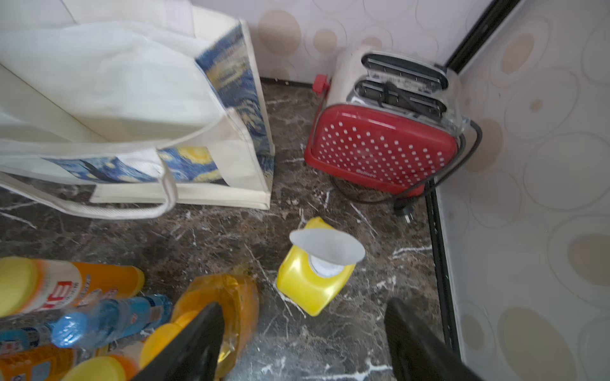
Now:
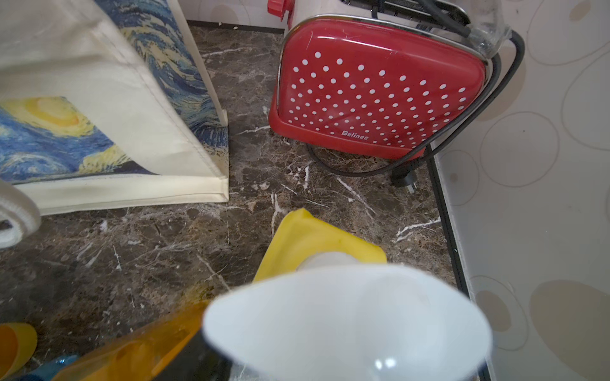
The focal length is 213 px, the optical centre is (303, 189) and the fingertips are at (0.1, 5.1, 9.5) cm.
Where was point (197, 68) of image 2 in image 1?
[264, 122]
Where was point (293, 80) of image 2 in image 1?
[323, 135]
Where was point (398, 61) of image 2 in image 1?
[393, 133]
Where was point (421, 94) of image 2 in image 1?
[410, 153]
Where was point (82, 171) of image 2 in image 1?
[194, 181]
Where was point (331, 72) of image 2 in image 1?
[349, 134]
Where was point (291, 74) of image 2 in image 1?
[322, 131]
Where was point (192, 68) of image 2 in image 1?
[261, 123]
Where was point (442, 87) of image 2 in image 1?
[425, 150]
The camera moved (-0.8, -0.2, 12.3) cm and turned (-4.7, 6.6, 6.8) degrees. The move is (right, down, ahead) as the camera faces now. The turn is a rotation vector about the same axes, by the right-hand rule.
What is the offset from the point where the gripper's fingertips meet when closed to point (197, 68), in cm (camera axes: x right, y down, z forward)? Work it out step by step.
In image 1: (264, 122)
Lens distortion: small
Without the rotation = (264, 122) rotated by (4.7, -6.6, -6.8) degrees = (227, 107)
Shift in y = 107 − 68 = 39 px
Pixels from centre = 107 − 189 = -82 px
Depth = (focal length × move down − pixels from centre × move ahead) / shift = (213 × (-0.2) − (-82) × 12.3) / 39 = (-42.6 − (-1008.6)) / 39 = 966 / 39 = 24.8 cm
Right of the camera ≈ -12.4 cm
Down from the camera ≈ -13.1 cm
From the fingertips = (right, down, depth) − fingertips = (-12.4, -13.1, 24.8) − (0.1, 5.1, 9.5) = (-12.5, -18.2, 15.3) cm
Would closing now pinch that exact spot? no
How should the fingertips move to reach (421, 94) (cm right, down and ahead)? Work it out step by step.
In image 1: (410, 153)
Lens distortion: small
Without the rotation = (410, 153) rotated by (4.7, -6.6, -6.8) degrees = (377, 126)
Shift in x = 377 − 421 = -44 px
Pixels from centre = 377 − 303 = 74 px
Depth = (focal length × move right − pixels from centre × move ahead) / shift = (213 × (-0.8) − 74 × 12.3) / (-44) = (-170.4 − 910.2) / (-44) = -1080.6 / (-44) = 24.6 cm
Right of the camera ≈ 13.6 cm
Down from the camera ≈ -10.2 cm
From the fingertips = (right, down, depth) − fingertips = (13.6, -10.2, 24.6) − (0.1, 5.1, 9.5) = (13.5, -15.3, 15.1) cm
Would closing now pinch that exact spot? no
